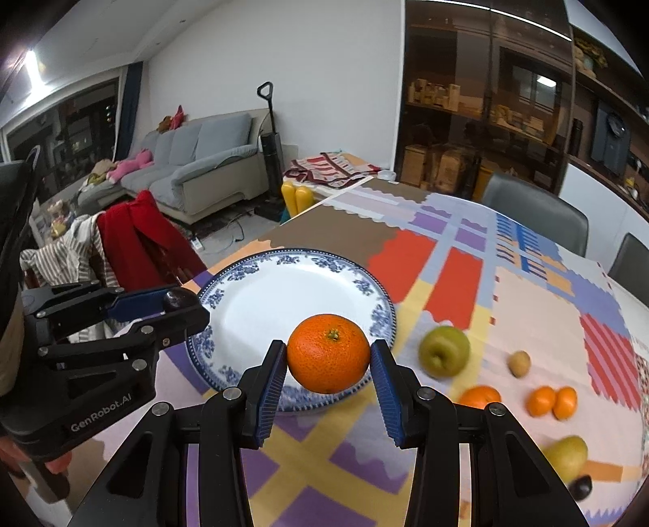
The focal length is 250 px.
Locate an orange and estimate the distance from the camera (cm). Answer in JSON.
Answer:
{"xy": [329, 353], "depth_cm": 10.2}

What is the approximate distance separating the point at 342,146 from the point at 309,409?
174.4 centimetres

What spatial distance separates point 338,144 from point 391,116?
0.450 m

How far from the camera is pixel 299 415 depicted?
18.1 centimetres

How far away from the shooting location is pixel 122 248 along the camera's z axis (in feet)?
1.177

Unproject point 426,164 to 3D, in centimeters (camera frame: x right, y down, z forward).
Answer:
(52.3, -61.4, 116.5)

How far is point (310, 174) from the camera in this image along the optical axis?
1.232m

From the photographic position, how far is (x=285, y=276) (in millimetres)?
304

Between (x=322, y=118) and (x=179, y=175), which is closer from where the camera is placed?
(x=179, y=175)

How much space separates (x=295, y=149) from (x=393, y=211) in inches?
64.78

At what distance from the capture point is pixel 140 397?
7.1 cm

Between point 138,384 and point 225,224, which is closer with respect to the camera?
point 138,384

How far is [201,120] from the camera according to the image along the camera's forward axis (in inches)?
81.63

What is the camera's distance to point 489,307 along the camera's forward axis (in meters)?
0.275

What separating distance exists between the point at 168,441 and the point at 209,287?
24.7 cm

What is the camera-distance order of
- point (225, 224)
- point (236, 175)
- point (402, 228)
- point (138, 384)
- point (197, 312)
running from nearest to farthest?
point (138, 384)
point (197, 312)
point (402, 228)
point (236, 175)
point (225, 224)

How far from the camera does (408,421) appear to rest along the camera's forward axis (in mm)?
64

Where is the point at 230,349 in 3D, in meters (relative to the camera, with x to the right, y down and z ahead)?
(-0.094, 0.067, 0.221)
